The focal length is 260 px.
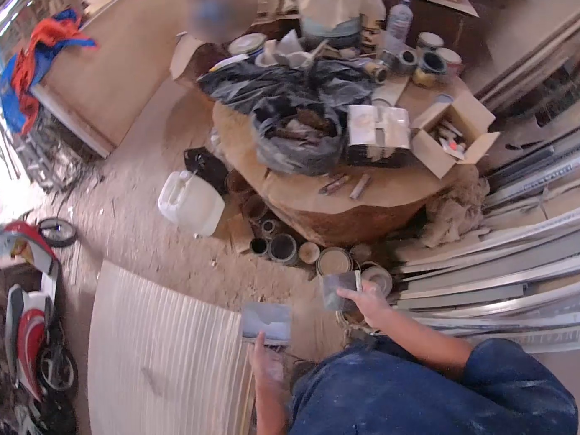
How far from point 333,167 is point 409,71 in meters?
0.542

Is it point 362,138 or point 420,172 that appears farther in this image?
point 420,172

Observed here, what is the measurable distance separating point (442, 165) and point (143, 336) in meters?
1.120

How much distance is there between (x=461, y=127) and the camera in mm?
691

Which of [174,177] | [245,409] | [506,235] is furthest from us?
[174,177]

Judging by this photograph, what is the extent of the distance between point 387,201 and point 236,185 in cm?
105.7

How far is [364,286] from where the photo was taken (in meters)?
0.537

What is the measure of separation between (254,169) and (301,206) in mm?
205

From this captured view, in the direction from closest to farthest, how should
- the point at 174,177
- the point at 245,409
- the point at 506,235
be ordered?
the point at 245,409 < the point at 506,235 < the point at 174,177

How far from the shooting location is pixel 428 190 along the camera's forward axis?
790 millimetres

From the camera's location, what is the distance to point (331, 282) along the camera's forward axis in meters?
0.565

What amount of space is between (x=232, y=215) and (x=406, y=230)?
1041mm

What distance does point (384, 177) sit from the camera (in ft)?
2.575

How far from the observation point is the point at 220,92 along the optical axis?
2.641 feet

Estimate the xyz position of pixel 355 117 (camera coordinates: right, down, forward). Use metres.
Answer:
(0.187, -0.298, 0.703)

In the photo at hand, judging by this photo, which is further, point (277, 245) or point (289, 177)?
point (277, 245)

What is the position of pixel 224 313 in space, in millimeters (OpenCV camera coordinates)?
(-196, 277, 699)

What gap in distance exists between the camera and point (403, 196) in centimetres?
79.0

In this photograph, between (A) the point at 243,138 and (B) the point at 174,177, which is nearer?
(A) the point at 243,138

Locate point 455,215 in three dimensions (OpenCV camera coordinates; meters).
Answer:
(0.668, -0.007, 0.887)

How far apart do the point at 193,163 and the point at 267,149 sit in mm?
1102

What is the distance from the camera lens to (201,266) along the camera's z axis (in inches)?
62.23

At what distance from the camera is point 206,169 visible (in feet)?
5.169
